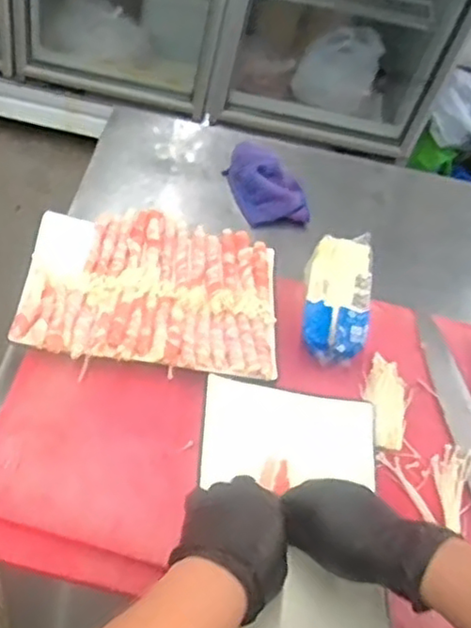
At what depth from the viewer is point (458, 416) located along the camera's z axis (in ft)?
2.508

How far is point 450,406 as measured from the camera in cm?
77.0

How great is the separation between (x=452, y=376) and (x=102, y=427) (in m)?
0.404

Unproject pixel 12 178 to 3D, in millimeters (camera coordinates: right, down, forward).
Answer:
(-741, -453, 2095)

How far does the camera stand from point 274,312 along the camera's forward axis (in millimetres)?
777

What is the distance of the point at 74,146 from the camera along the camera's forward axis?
83.72 inches

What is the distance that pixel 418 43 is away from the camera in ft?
6.374

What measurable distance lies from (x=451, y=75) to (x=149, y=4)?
91.2 centimetres

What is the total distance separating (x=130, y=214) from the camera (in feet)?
2.643

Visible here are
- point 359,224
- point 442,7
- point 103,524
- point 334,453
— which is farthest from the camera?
point 442,7

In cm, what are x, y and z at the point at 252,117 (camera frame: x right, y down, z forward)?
(4.1, -59.8, 204.9)

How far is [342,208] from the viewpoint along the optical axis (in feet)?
3.300

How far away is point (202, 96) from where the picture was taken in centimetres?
199.8

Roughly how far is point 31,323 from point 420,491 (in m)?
0.435

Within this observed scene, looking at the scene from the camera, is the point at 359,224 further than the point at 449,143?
No

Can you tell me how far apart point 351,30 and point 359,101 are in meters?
0.242

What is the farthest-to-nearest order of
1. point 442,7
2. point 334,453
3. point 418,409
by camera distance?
point 442,7 > point 418,409 > point 334,453

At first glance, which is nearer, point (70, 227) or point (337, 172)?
point (70, 227)

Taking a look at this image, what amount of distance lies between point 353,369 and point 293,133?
148.6 cm

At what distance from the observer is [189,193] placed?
3.219ft

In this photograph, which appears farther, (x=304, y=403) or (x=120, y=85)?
(x=120, y=85)

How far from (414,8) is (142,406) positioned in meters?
1.608

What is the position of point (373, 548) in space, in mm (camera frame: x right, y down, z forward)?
(103, 182, 531)
